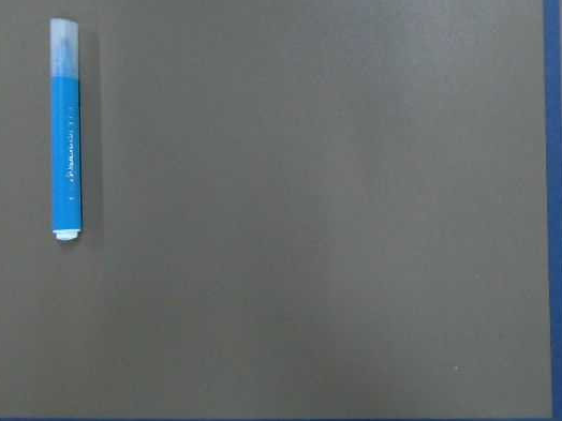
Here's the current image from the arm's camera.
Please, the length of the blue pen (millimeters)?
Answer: I'd guess 134mm.
